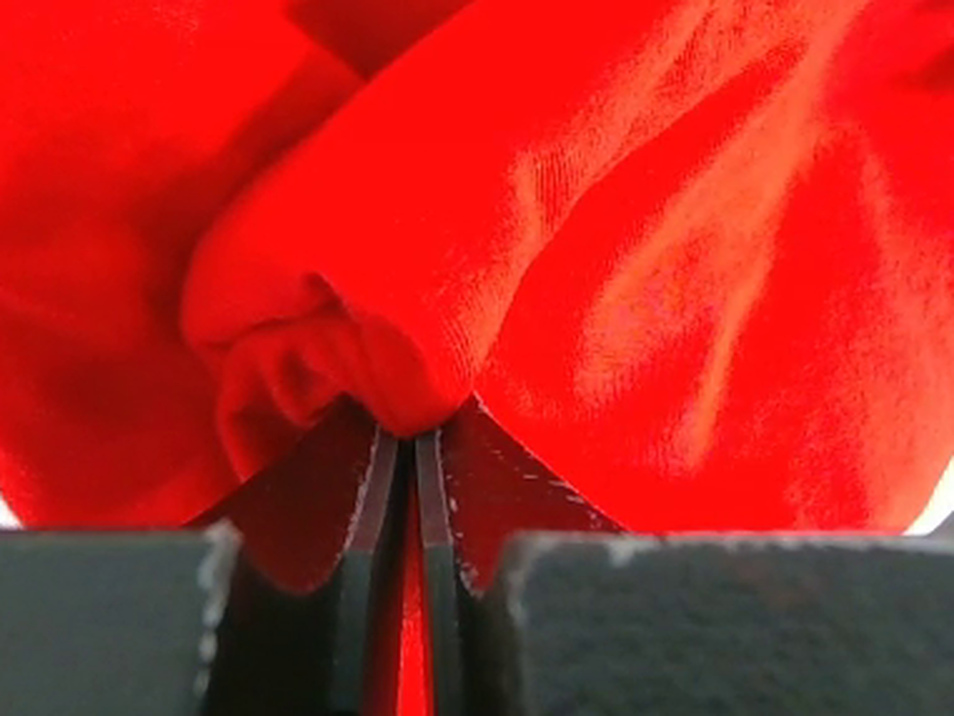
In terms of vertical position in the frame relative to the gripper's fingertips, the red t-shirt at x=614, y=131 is further up.
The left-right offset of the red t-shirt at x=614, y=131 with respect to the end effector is 2.8 cm right.
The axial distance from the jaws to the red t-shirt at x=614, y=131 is 1.4 cm.
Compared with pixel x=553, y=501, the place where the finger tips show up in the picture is higher.
